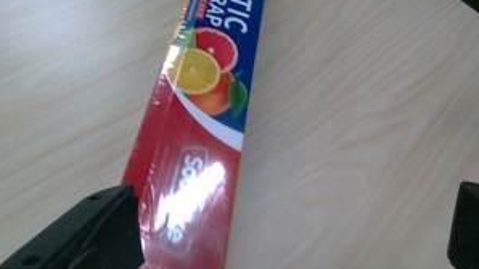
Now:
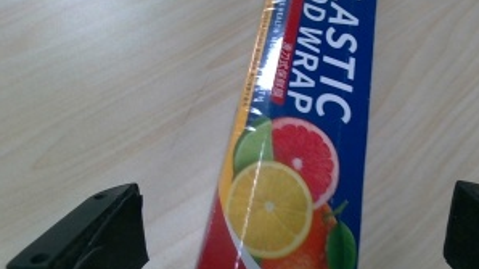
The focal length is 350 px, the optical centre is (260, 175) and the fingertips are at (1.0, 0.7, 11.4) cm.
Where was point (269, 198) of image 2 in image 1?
[192, 65]
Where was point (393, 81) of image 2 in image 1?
[298, 37]
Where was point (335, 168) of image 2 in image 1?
[235, 54]
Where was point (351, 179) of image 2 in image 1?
[245, 61]
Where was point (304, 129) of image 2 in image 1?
[216, 34]
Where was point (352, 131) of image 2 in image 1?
[248, 37]
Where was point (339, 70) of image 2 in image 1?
[241, 5]
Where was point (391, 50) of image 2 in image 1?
[297, 18]
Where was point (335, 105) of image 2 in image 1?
[237, 23]
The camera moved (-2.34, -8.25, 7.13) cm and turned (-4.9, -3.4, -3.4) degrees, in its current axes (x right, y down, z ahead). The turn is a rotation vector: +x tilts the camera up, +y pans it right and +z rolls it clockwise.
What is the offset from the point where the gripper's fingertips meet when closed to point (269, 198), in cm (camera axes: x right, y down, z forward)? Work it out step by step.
Same point in image 1: (192, 65)
Lens distortion: small
Corrected for the turn = (192, 65) rotated by (4.9, 3.4, 3.4) degrees = (219, 29)
Shift in y = 29 - 198 = -169 px
Pixels from centre = 29 - 175 = -146 px
Depth = (focal length * move down - pixels from centre * move ahead) / shift = (350 * (-8.25) - (-146) * 7.13) / (-169) = (-2887.5 - (-1040.98)) / (-169) = -1846.52 / (-169) = 10.9 cm
Right of the camera = (x - centre x) * depth / focal length = (269 - 260) * 10.9 / 350 = 0.3 cm
Down from the camera = (y - centre y) * depth / focal length = (198 - 175) * 10.9 / 350 = 0.7 cm
From the fingertips = (right, down, depth) - fingertips = (0.3, 0.7, 10.9) - (1.0, 0.7, 11.4) = (-0.7, 0.0, -0.5) cm
Between the fingers? yes
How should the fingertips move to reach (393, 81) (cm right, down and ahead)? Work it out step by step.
Same point in image 1: (298, 37)
Lens distortion: small
Corrected for the turn = (298, 37) rotated by (4.9, 3.4, 3.4) degrees = (331, 3)
Shift in y = 3 - 81 = -78 px
Pixels from centre = 3 - 175 = -172 px
Depth = (focal length * move down - pixels from centre * move ahead) / shift = (350 * (-8.25) - (-172) * 7.13) / (-78) = (-2887.5 - (-1226.36)) / (-78) = -1661.14 / (-78) = 21.3 cm
Right of the camera = (x - centre x) * depth / focal length = (393 - 260) * 21.3 / 350 = 8.1 cm
Down from the camera = (y - centre y) * depth / focal length = (81 - 175) * 21.3 / 350 = -5.7 cm
From the fingertips = (right, down, depth) - fingertips = (8.1, -5.7, 21.3) - (1.0, 0.7, 11.4) = (7.1, -6.4, 9.9) cm
Between the fingers? no
